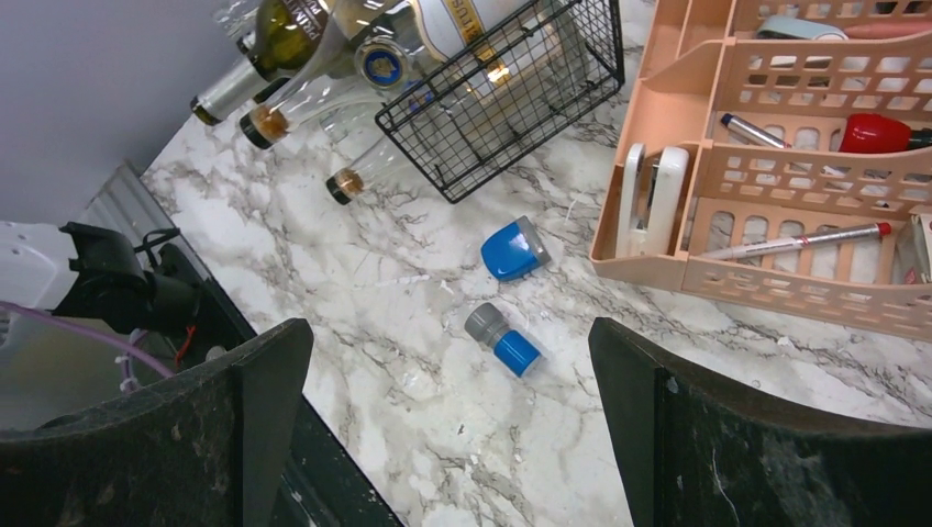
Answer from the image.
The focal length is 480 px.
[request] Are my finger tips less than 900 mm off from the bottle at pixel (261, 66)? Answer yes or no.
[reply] Yes.
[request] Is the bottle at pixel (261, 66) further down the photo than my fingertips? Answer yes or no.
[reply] No.
